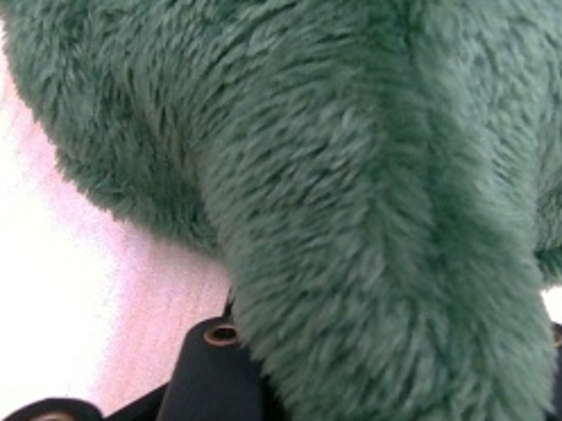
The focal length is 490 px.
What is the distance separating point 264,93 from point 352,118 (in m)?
0.014

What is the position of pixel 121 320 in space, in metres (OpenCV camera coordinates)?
(-0.035, 0.025, 0.111)

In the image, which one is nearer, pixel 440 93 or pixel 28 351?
pixel 440 93

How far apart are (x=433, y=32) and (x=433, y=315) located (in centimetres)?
4.0

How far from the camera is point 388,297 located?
0.062 metres

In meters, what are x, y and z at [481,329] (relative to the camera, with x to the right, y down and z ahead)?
(0.026, 0.015, 0.061)

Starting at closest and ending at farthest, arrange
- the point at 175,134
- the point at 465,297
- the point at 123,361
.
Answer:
1. the point at 465,297
2. the point at 175,134
3. the point at 123,361

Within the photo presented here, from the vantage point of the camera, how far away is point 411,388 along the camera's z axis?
5.9cm

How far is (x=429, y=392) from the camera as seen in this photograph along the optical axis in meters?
0.059

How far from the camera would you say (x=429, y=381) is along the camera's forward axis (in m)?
0.059

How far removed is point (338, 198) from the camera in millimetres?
67

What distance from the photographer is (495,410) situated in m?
0.058

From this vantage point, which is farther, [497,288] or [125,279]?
[125,279]

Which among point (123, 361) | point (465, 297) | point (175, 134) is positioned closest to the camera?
point (465, 297)

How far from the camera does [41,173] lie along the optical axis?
12.0cm

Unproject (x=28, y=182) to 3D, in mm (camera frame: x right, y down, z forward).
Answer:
(-59, -7, 120)

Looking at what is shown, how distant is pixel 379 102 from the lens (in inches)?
2.68

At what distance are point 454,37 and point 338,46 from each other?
0.056 feet

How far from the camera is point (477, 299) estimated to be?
2.43 inches

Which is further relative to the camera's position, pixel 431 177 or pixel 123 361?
pixel 123 361

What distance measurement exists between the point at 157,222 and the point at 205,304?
1.8 cm

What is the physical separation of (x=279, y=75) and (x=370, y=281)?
32mm
